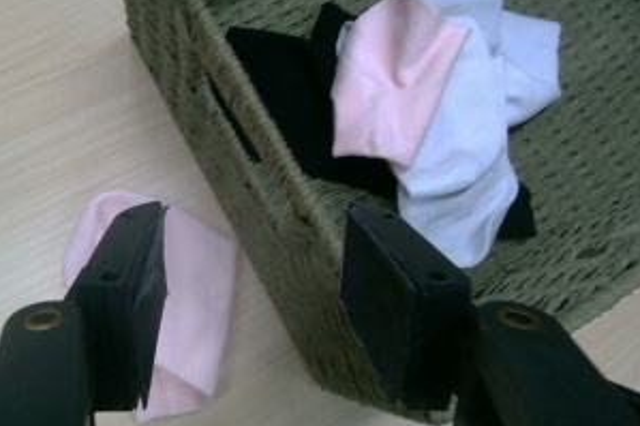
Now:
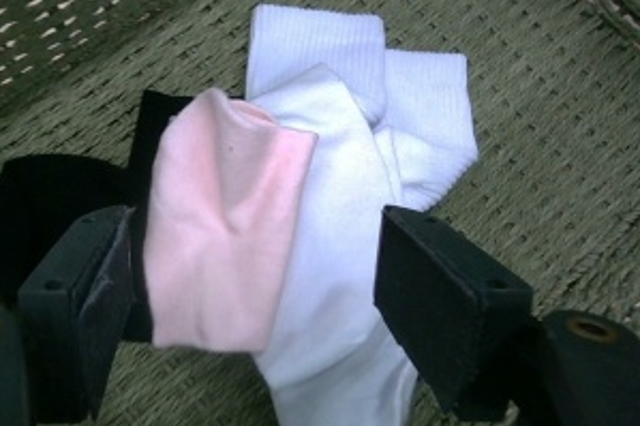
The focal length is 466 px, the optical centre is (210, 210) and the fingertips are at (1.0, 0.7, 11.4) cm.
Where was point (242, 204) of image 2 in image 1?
[410, 67]
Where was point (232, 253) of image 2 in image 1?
[397, 100]
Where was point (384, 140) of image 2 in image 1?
[499, 62]
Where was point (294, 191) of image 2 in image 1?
[449, 64]
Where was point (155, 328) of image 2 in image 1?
[336, 141]
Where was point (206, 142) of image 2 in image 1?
[389, 25]
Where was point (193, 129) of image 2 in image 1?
[381, 16]
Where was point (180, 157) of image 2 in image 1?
[369, 34]
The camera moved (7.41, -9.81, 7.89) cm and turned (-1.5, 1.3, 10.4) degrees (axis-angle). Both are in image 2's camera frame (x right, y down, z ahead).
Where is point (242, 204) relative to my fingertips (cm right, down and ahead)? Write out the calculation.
Same point in image 1: (410, 67)
Lens distortion: small
With the camera's turn undone = (410, 67) rotated by (1.5, -1.3, -10.4) degrees = (369, 22)
Shift in y = 22 − 204 = -182 px
Pixels from centre = 22 − 210 = -188 px
Depth = (focal length × move down − pixels from centre × move ahead) ÷ shift = (466 × (-9.81) − (-188) × 7.89) ÷ (-182) = (-4571.46 − (-1483.32)) ÷ (-182) = -3088.14 ÷ (-182) = 17.0 cm
Right of the camera = (x − centre x) × depth ÷ focal length = (242 − 210) × 17.0 ÷ 466 = 1.2 cm
Down from the camera = (y − centre y) × depth ÷ focal length = (204 − 210) × 17.0 ÷ 466 = -0.2 cm
Offset = (right, down, depth) − fingertips = (1.2, -0.2, 17.0) − (1.0, 0.7, 11.4) = (0.2, -0.9, 5.6) cm
Between the fingers? no
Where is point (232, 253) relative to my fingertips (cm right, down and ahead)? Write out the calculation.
Same point in image 1: (397, 100)
Lens distortion: small
With the camera's turn undone = (397, 100) rotated by (1.5, -1.3, -10.4) degrees = (362, 57)
Shift in y = 57 − 253 = -196 px
Pixels from centre = 57 − 210 = -153 px
Depth = (focal length × move down − pixels from centre × move ahead) ÷ shift = (466 × (-9.81) − (-153) × 7.89) ÷ (-196) = (-4571.46 − (-1207.17)) ÷ (-196) = -3364.29 ÷ (-196) = 17.2 cm
Right of the camera = (x − centre x) × depth ÷ focal length = (232 − 210) × 17.2 ÷ 466 = 0.8 cm
Down from the camera = (y − centre y) × depth ÷ focal length = (253 − 210) × 17.2 ÷ 466 = 1.6 cm
Offset = (right, down, depth) − fingertips = (0.8, 1.6, 17.2) − (1.0, 0.7, 11.4) = (-0.2, 0.9, 5.8) cm
Between the fingers? no
